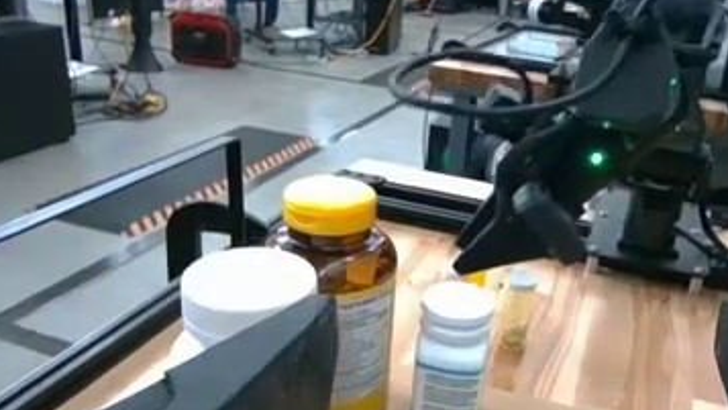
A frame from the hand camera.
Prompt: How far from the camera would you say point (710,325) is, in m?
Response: 0.569

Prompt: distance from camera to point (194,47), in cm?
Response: 553.3

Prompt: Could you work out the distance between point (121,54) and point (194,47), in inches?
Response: 24.8

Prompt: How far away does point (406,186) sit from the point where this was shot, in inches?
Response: 32.8

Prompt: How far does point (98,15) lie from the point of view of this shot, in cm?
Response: 506.9

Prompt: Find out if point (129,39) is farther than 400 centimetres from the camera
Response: Yes

